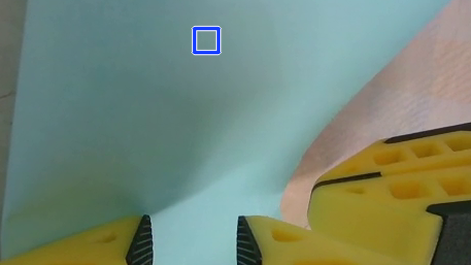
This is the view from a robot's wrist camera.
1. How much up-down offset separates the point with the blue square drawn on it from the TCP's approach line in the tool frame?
Up by 1.6 in
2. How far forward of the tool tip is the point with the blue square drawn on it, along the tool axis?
0.8 in
